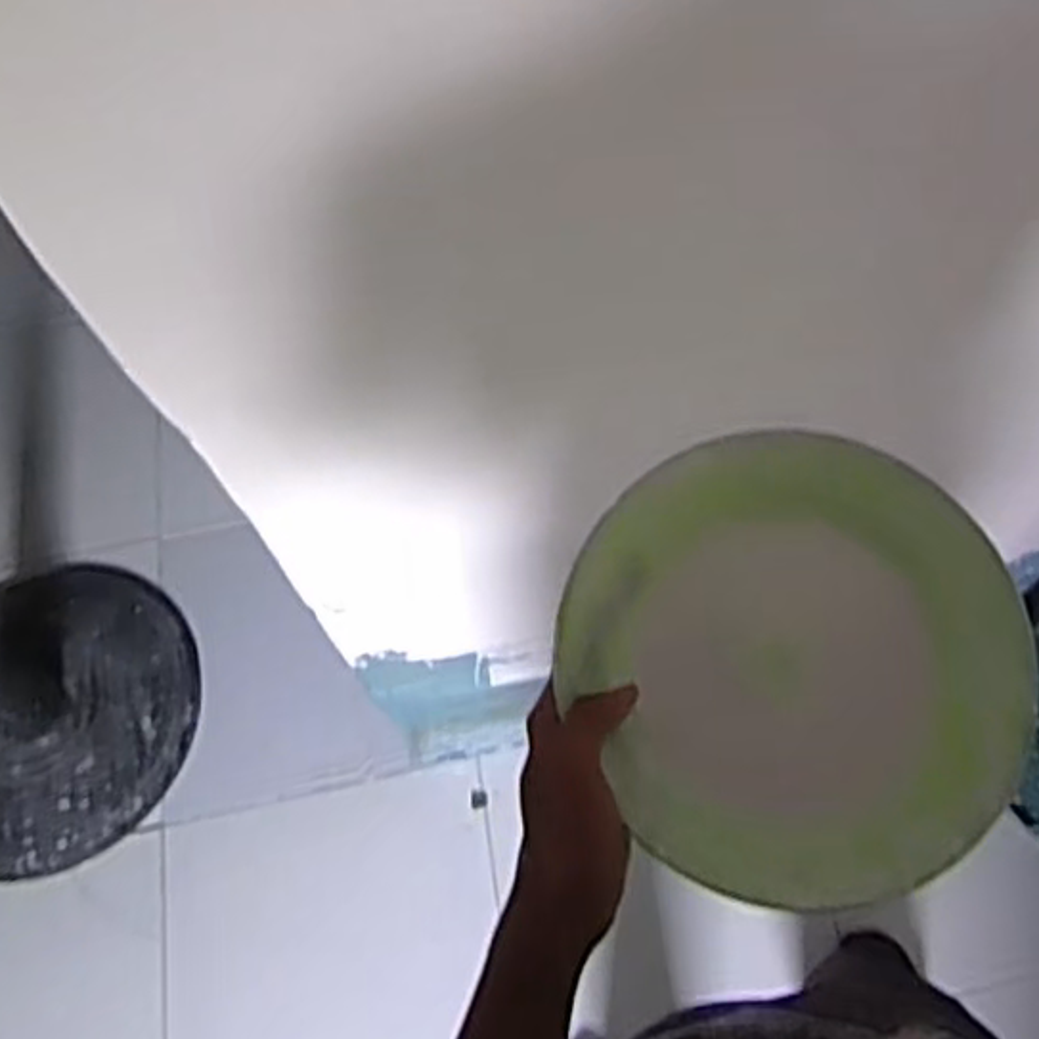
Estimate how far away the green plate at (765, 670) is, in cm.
53.4
